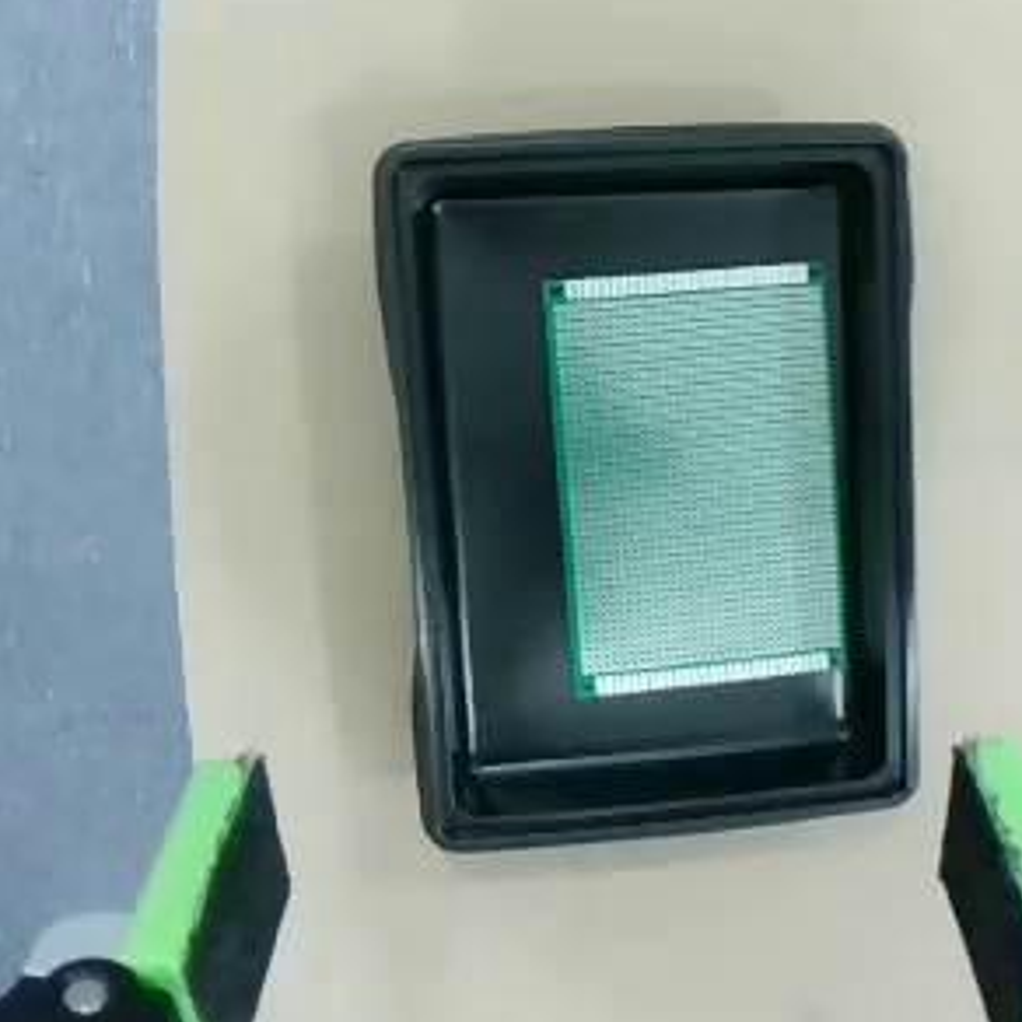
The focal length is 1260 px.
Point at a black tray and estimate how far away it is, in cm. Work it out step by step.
Position in the image: (491, 218)
Edges: (637, 132), (672, 832)
Size in the image = sqrt((672 - 637)^2 + (832 - 132)^2) = 701 px
True size ≈ 18.9 cm
Depth = focal length * true size / size in the image = 1260 * 18.9 / 701 = 34.0 cm
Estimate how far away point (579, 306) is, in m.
0.347
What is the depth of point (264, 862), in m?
0.133
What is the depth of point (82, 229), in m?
1.174
